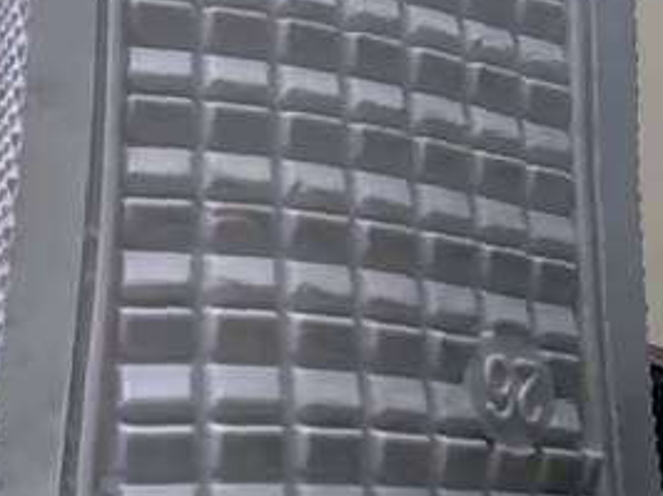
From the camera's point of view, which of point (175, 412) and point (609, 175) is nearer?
point (175, 412)

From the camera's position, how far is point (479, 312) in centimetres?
7.3

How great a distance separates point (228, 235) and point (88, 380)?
0.045ft

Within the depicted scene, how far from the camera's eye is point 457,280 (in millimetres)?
73

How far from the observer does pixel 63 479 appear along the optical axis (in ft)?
0.193

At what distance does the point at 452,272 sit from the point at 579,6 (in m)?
0.028

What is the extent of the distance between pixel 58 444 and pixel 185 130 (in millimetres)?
23

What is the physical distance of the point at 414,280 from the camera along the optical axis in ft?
0.235

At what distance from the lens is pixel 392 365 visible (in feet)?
0.226

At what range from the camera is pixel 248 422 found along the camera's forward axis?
0.063m

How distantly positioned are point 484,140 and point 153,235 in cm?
2.8

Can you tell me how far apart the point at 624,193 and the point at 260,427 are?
0.038 meters

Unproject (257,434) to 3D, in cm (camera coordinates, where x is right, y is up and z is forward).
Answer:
(-0.5, -1.2, 6.3)

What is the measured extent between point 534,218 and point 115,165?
3.3 centimetres

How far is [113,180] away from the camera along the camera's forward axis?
2.58 inches

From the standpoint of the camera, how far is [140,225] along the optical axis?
2.57 inches

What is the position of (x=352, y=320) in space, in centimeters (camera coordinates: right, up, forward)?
(0.1, -0.5, 6.8)

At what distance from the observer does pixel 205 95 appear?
70 millimetres

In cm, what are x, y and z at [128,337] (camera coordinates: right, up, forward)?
(-1.3, -0.6, 6.3)
